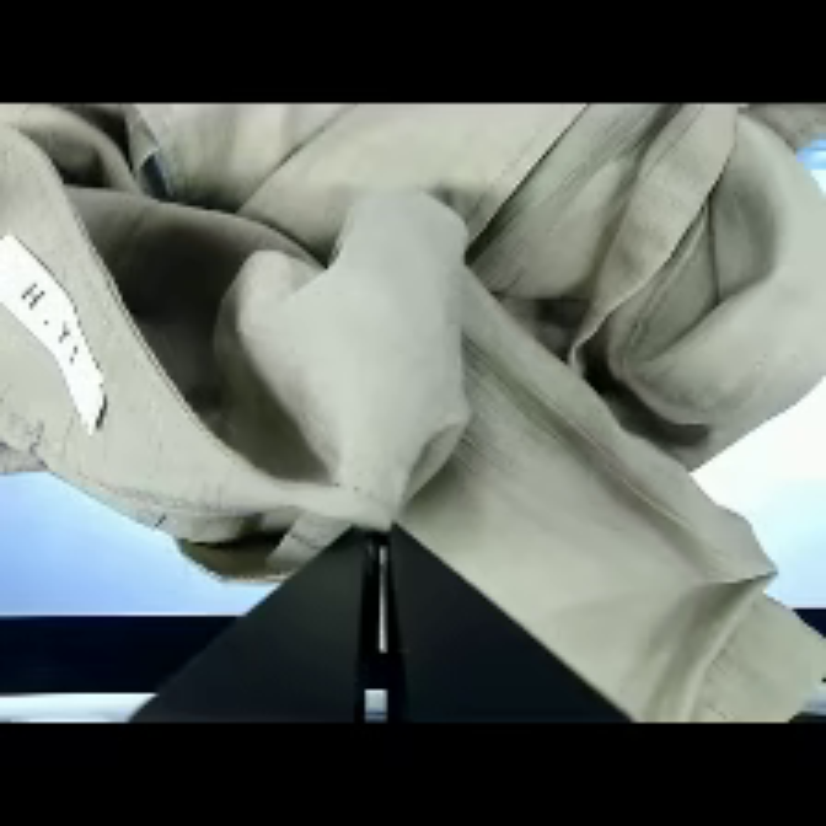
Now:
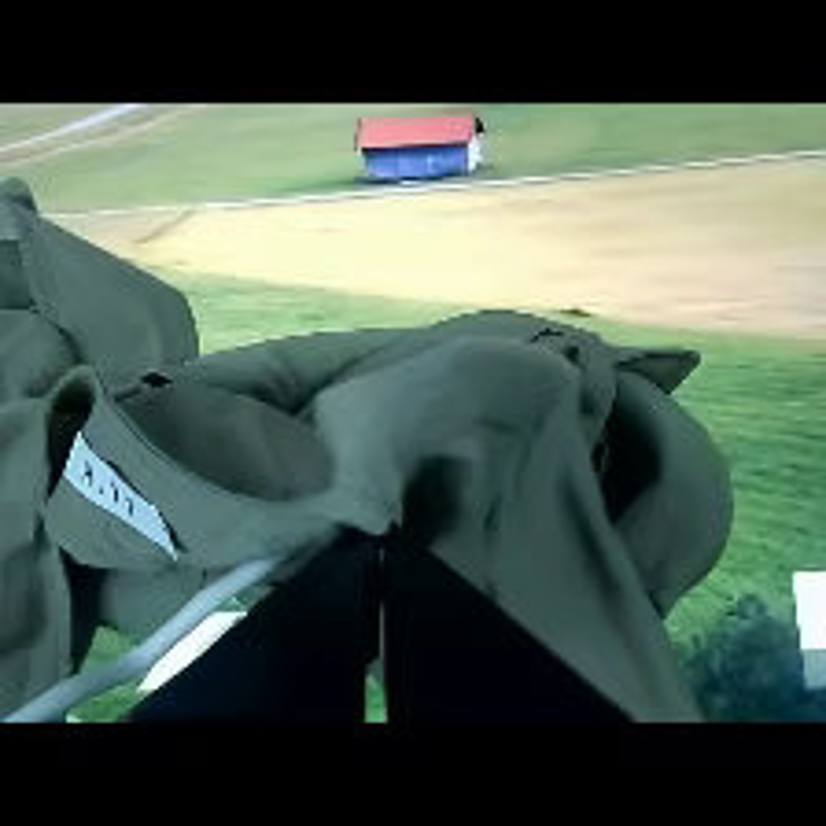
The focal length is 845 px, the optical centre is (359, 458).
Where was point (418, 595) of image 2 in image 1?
on the gripper
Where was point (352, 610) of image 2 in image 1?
on the gripper
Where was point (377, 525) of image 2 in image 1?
moved
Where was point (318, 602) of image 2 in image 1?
on the gripper
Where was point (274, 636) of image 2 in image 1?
on the gripper
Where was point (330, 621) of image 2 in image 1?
on the gripper
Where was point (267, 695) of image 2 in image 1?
on the gripper
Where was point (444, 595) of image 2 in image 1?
on the gripper
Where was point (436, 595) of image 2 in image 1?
on the gripper
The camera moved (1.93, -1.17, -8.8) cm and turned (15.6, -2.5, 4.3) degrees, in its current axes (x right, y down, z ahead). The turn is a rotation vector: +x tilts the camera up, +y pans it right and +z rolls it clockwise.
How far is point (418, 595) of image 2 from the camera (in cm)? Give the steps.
Match in image 1: it moves with the camera, so can't triangulate
Depth ≈ 12.9 cm
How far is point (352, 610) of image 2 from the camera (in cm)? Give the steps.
Match in image 1: it moves with the camera, so can't triangulate
Depth ≈ 12.5 cm
